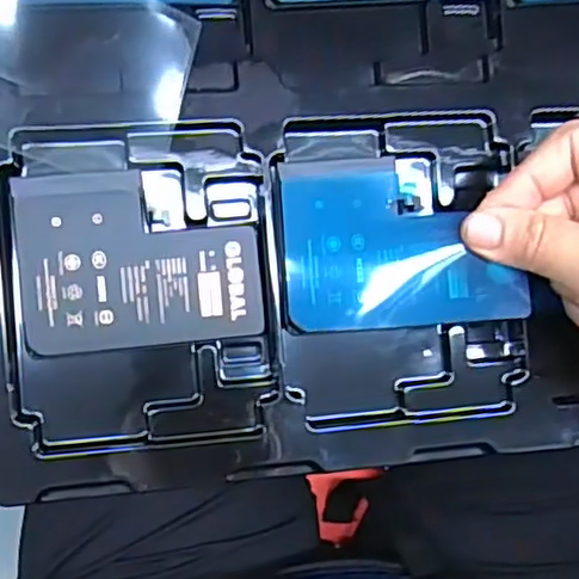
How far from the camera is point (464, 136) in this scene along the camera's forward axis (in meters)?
0.31

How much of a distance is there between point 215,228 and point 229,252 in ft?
0.04

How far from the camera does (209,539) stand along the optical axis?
0.46m

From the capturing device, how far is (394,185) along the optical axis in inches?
12.00

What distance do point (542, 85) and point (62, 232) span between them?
199 mm

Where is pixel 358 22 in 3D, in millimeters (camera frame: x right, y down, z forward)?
(27, -105, 304)

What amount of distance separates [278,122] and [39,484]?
0.16 meters

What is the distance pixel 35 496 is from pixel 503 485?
0.953 ft

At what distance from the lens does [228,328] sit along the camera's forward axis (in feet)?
0.95

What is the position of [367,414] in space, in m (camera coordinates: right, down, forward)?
(0.031, 0.051, 0.303)

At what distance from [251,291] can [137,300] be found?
0.04 m

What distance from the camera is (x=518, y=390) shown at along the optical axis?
30.1 centimetres

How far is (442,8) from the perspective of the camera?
0.31m

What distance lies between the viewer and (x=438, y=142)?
12.10 inches

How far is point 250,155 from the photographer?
28.9 centimetres

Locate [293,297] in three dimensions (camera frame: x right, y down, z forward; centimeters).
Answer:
(0.1, 0.4, 29.4)

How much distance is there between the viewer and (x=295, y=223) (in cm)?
29.5
